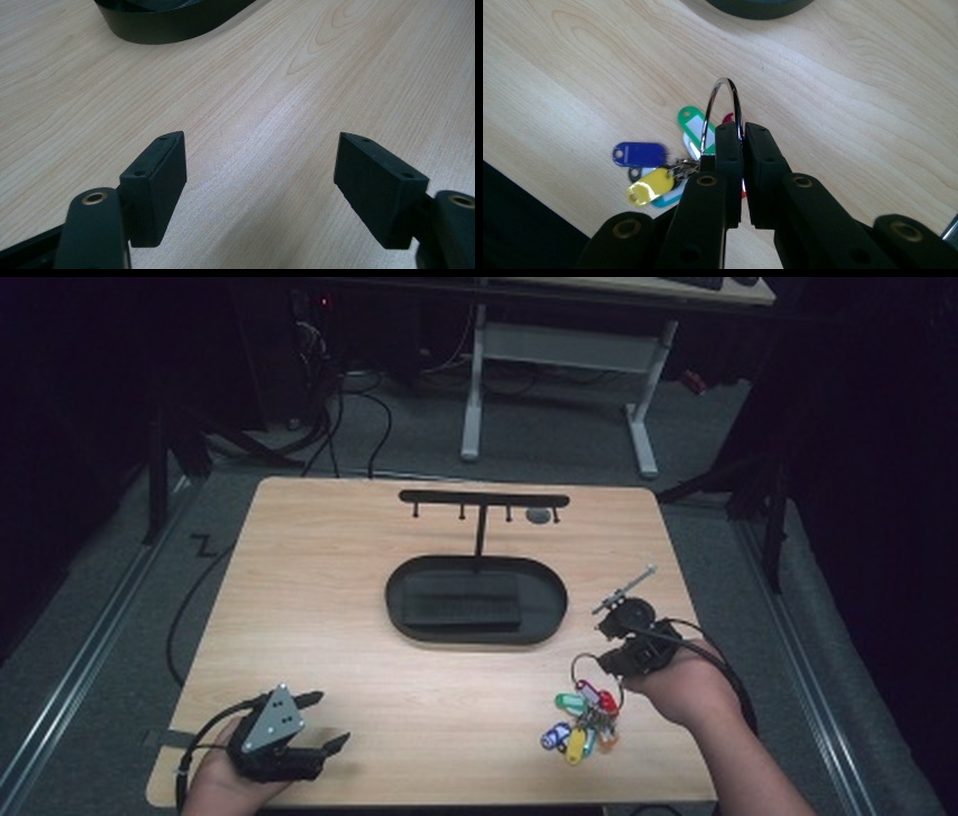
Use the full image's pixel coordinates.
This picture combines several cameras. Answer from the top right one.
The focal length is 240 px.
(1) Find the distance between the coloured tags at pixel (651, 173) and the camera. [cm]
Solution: The camera is 20 centimetres from the coloured tags at pixel (651, 173).
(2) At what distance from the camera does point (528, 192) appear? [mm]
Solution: Point (528, 192) sits about 212 millimetres away.
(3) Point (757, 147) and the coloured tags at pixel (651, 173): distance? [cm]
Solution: Straight line: 14 centimetres.
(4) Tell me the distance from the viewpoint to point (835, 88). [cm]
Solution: About 22 centimetres.
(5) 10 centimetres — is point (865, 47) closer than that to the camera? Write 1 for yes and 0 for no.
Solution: 0
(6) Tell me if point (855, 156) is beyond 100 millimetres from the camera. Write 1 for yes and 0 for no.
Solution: 1
